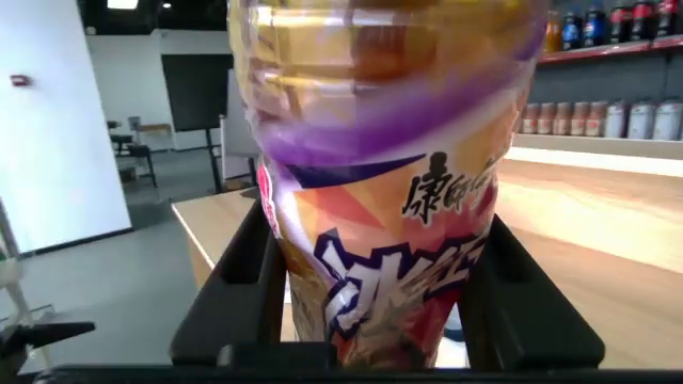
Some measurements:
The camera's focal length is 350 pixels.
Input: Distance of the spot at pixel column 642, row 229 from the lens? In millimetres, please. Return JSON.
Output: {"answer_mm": 522}
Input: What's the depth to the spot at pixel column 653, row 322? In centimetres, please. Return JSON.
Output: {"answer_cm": 41.5}
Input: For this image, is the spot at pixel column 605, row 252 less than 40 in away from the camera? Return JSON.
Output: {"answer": true}
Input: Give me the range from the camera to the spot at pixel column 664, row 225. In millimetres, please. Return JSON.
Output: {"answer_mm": 498}
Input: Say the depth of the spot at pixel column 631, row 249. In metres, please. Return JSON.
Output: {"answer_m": 0.540}
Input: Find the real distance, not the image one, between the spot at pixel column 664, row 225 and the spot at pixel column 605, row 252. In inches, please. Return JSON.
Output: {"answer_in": 3.7}
